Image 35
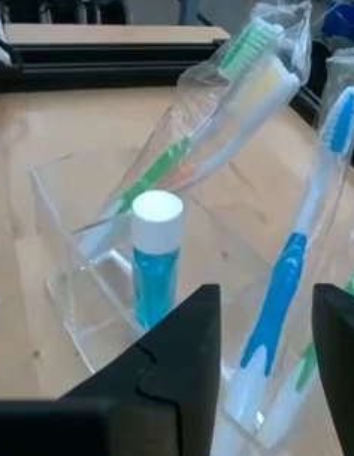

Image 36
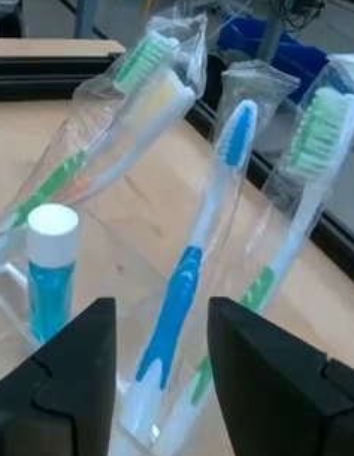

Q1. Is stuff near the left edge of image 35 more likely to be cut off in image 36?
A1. yes

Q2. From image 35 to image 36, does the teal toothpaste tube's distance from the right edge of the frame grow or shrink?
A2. grow

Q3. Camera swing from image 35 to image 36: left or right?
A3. right

